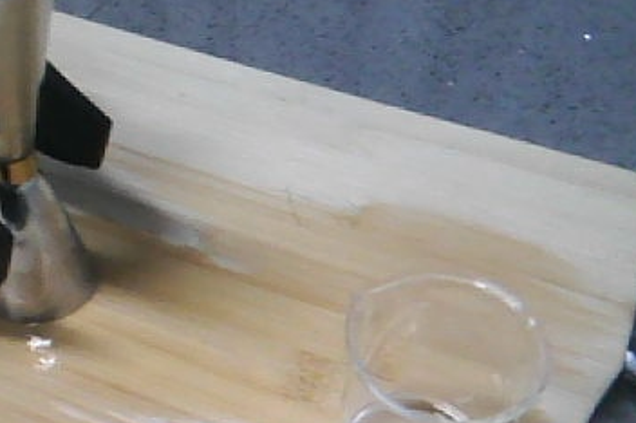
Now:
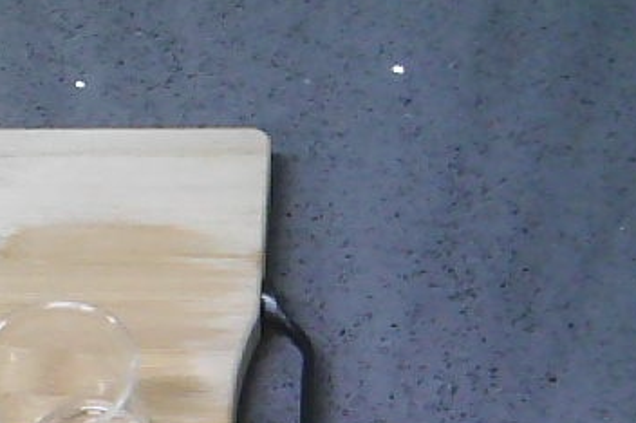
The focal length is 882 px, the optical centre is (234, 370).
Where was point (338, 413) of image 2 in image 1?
out of view
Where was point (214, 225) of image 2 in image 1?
[584, 260]
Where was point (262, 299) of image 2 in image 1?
[626, 355]
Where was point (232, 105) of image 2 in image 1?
[611, 148]
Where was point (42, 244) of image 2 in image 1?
[393, 224]
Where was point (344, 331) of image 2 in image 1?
out of view
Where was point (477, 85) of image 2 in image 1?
out of view
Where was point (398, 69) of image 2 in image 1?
out of view
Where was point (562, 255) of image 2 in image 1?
out of view
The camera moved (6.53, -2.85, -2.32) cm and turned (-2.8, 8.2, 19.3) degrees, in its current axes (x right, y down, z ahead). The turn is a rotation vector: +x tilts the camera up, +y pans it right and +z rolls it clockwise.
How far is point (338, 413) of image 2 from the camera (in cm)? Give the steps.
Same point in image 1: out of view, so can't triangulate
Estimated depth ≈ 31.9 cm
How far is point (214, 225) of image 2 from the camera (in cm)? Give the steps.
Same point in image 1: (584, 260)
Lens distortion: small
Without the rotation = (584, 260) rotated by (2.8, -8.2, -19.3) degrees = (389, 136)
Disparity in x = 389 - 214 = 175 px
Pixels from centre = 389 - 234 = 155 px
Depth = (focal length * move right - pixels from centre * move ahead) / disparity = (882 * 6.53 - 155 * (-2.32)) / 175 = (5759.46 - (-359.6)) / 175 = 6119.06 / 175 = 35.0 cm
